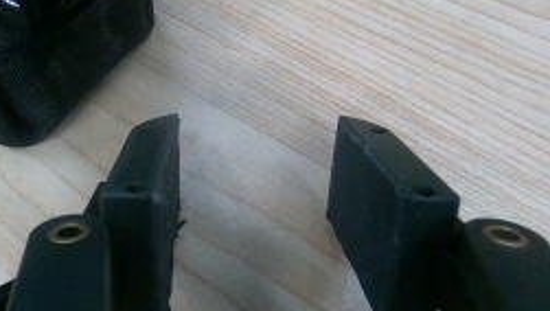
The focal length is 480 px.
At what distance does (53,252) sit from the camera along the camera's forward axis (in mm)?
57

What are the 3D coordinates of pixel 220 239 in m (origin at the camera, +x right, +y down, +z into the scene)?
(-0.013, 0.019, 0.108)

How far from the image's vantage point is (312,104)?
12.8 cm

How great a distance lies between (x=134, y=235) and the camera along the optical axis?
6.5cm

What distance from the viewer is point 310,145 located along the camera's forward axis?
4.81 inches

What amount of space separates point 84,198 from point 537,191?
11.0 cm

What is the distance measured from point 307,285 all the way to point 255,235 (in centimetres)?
1.6

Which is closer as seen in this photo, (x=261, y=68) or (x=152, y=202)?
(x=152, y=202)

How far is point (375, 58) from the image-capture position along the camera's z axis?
13.8cm

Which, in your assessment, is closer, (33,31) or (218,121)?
(33,31)

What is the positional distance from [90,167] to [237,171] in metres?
0.035

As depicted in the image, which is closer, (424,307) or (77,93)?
(424,307)

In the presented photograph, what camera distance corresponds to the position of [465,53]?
0.143m

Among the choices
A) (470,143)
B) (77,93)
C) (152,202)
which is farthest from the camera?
(470,143)

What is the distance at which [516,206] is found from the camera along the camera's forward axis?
0.407 ft

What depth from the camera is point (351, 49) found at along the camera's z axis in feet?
0.453

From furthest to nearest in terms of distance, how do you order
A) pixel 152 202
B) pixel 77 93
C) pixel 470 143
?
pixel 470 143, pixel 77 93, pixel 152 202

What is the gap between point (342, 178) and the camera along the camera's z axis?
94 mm

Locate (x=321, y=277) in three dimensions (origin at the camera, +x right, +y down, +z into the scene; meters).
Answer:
(0.010, 0.027, 0.108)

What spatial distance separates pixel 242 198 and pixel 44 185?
4.6 centimetres

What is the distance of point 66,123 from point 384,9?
97 millimetres

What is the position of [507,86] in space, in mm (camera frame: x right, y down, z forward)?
(63, -19, 140)

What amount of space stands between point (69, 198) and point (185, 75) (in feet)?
0.144
